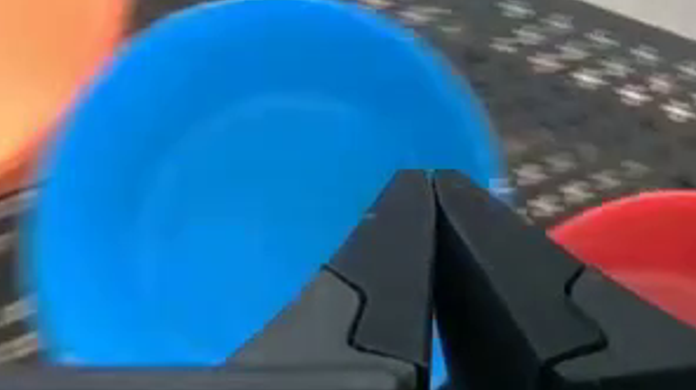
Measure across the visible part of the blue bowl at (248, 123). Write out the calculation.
Real size ~ 11.7 cm
Opposite edges: (33, 295), (420, 41)
Size in pixels = sqrt((420 - 33)**2 + (295 - 41)**2) = 463 px
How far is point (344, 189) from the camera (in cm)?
23.6
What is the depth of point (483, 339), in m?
0.08
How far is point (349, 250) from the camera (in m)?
0.08
